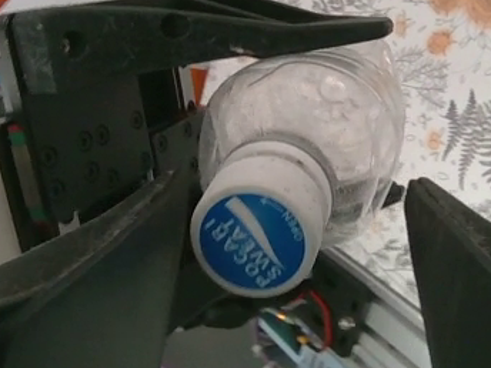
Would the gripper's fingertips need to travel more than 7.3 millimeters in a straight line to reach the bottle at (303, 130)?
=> Yes
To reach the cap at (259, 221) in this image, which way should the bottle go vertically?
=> Down
